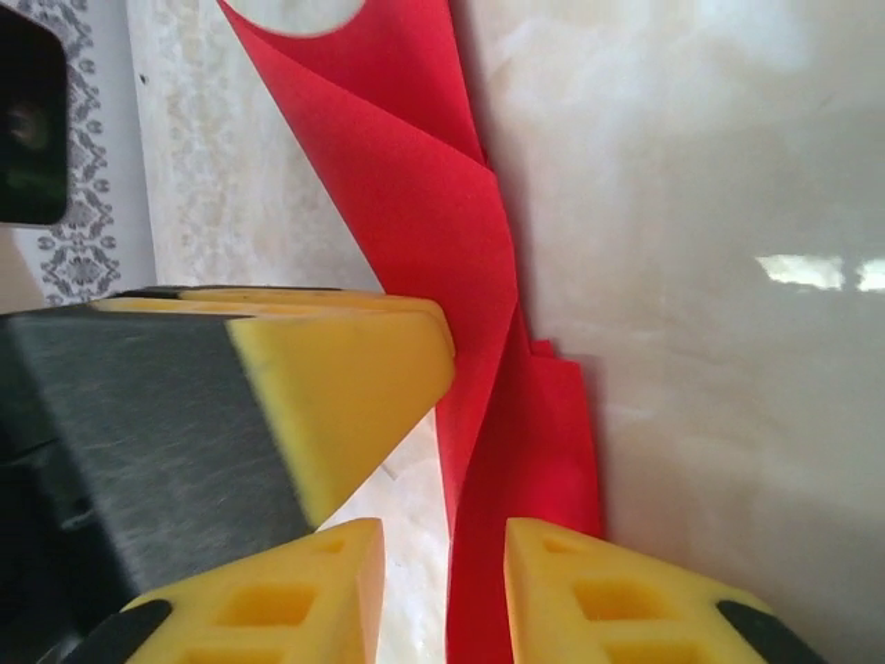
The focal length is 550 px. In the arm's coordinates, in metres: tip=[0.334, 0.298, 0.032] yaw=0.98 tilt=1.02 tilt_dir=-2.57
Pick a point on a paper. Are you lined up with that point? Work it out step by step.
Paper: pixel (443, 208)
Spot straight below the gripper: (535, 514)
Gap right in the image ≈ -0.023 m
Gap up in the image ≈ 0.059 m
Image right, in the arm's axes = (cos(yaw), sin(yaw)) = (cos(0.98), sin(0.98)) = (0.557, 0.830)
Image up, in the arm's axes = (-sin(yaw), cos(yaw)) = (-0.830, 0.557)
Move = gap right × image right + gap up × image up = -0.023 × (0.557, 0.830) + 0.059 × (-0.830, 0.557) = (-0.062, 0.014) m
New position = tip + move = (0.334, 0.298) + (-0.062, 0.014) = (0.272, 0.312) m
Length of the move = √((-0.062)² + 0.014²) = 0.064 m
Lined up (within 0.02 m)? 0.064 ≥ 0.02, so no
